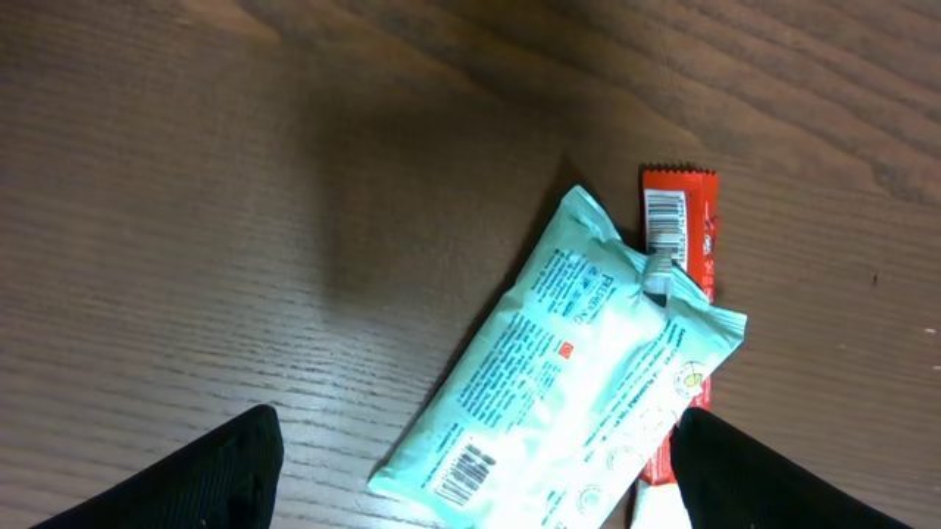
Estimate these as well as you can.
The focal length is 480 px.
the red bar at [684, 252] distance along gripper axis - 9.1 cm
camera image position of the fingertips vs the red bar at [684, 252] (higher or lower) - Lower
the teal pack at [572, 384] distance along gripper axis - 5.8 cm
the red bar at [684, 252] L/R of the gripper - Right
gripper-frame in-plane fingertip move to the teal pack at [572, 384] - Right by 3.4 cm, down by 3.6 cm
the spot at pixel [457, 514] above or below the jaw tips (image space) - Below
